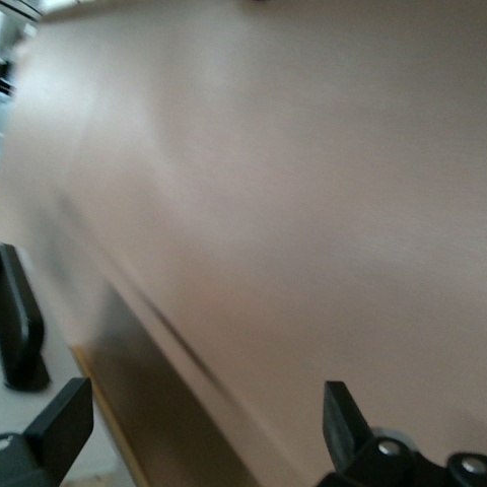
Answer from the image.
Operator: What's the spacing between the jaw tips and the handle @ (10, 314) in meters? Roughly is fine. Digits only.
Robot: 0.25
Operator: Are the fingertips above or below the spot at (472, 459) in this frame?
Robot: above
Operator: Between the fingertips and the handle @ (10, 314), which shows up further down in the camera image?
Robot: the fingertips
